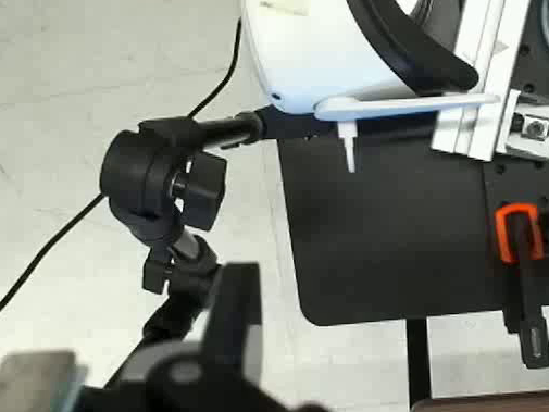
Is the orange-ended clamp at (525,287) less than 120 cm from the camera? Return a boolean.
True
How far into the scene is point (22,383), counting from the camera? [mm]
111 mm from the camera.
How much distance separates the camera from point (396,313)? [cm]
About 55.4 cm from the camera.
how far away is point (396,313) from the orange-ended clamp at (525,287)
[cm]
Just about 9.8 cm.
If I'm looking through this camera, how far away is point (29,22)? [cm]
Roughly 149.2 cm from the viewpoint.
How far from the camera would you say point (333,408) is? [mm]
1441 mm, roughly.
